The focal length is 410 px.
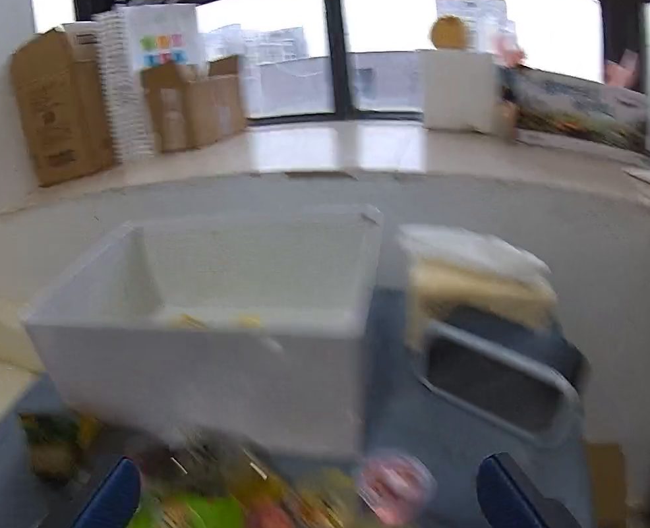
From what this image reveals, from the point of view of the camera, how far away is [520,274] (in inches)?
12.54

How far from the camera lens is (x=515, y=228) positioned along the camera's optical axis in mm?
479

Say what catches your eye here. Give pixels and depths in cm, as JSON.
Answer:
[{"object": "cream container", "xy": [478, 275], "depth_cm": 33.5}, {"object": "white box", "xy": [207, 374], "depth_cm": 25.2}]

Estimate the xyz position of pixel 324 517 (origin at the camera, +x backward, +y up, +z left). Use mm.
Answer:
(-213, -153, -1)

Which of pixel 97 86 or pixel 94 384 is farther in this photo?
pixel 97 86

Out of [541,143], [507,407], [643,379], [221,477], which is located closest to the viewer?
[221,477]

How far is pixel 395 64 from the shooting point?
949mm

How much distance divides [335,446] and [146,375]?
0.483 feet

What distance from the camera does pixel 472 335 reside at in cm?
28.8

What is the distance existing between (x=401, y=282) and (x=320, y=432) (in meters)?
0.324

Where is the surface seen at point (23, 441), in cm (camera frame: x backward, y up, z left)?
(-29.2, -16.2, 30.2)

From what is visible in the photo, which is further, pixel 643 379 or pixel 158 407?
pixel 643 379

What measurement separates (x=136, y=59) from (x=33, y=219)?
1.399 feet

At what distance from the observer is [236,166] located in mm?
606

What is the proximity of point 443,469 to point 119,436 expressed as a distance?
27.4cm

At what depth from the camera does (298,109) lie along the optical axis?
1.066 meters

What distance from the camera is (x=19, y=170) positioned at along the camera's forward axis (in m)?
0.802

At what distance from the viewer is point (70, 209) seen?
662mm
